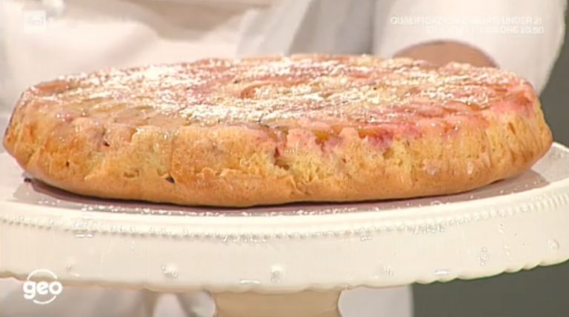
Measured from the camera, the round cake is 64.6 centimetres away.
In the real scene, the point at <275, 142> and the round cake near <278, 129> are separated by 1.0 centimetres, point to point.
From the lens, the point at <275, 142> is about 63.8 centimetres away.
By my estimate, the point at <105, 236> is 59.7 centimetres from the camera.
The photo places the point at <163, 162> at a depth of 64.6 centimetres.
